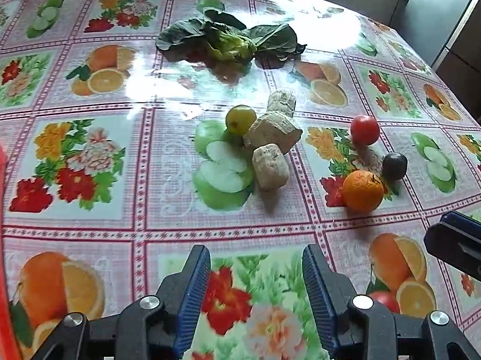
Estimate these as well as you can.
If I exchange the positions of the pale chunk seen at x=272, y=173 and the orange seen at x=363, y=188, which way does the pale chunk travel in this photo, left or right?
=> right
Viewing this image upside down (turned, not mirrored), which side of the pale chunk is the orange seen at x=363, y=188 on, right or left?
=> left
